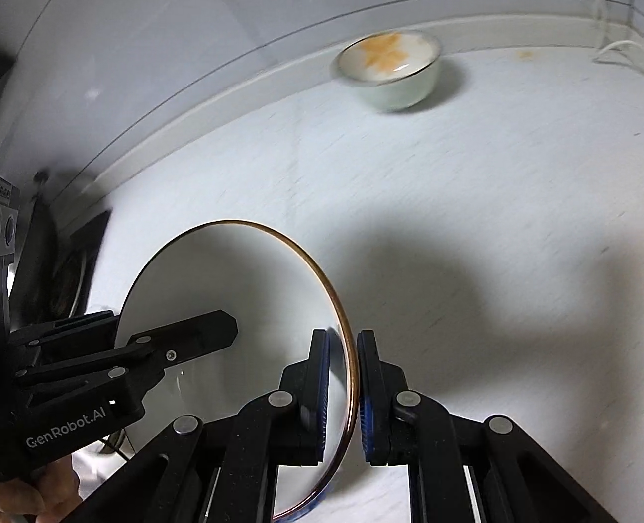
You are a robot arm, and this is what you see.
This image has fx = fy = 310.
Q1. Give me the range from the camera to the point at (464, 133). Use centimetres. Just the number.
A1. 25.5

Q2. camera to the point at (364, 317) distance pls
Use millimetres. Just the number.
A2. 229

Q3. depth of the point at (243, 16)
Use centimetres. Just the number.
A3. 27.3

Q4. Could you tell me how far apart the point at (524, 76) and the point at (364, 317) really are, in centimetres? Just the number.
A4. 33.7

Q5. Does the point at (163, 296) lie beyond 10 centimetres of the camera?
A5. Yes.

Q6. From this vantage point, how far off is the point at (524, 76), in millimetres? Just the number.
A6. 252

